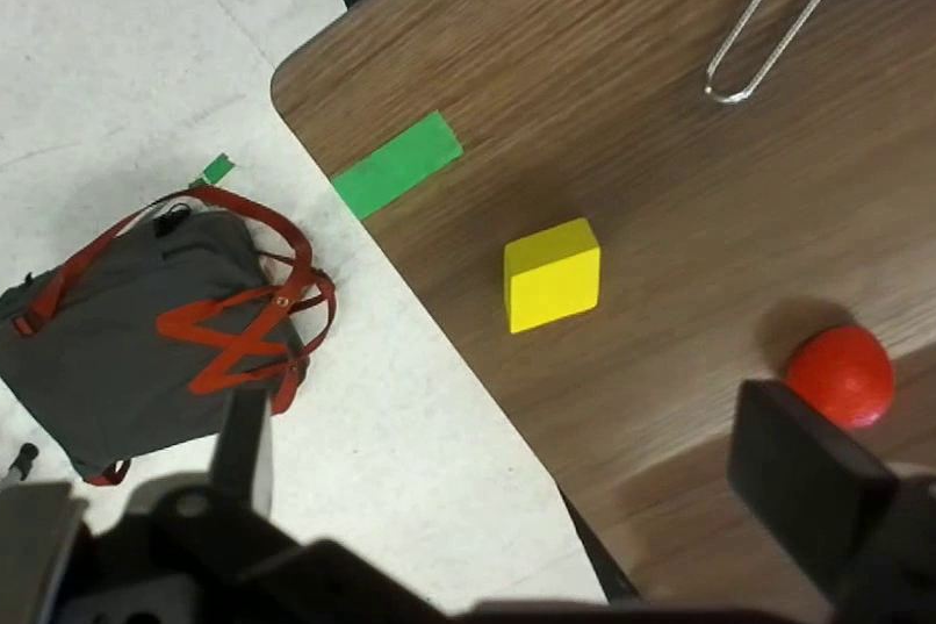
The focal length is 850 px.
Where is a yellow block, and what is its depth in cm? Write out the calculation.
Pixel: (552, 260)
Edges: (504, 289), (599, 258)
Apparent size = √((599 - 504)² + (289 - 258)²) = 100 px
Actual size ≈ 4.2 cm
Depth = focal length × actual size / apparent size = 850 × 4.2 / 100 = 35.7 cm
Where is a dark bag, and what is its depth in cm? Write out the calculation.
Pixel: (123, 342)
Edges: (35, 417), (310, 250)
Apparent size = √((310 - 35)² + (417 - 250)²) = 322 px
Actual size ≈ 41.1 cm
Depth = focal length × actual size / apparent size = 850 × 41.1 / 322 = 108.5 cm
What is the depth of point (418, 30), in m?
0.368
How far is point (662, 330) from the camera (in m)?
0.418
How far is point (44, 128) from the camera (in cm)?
111.6
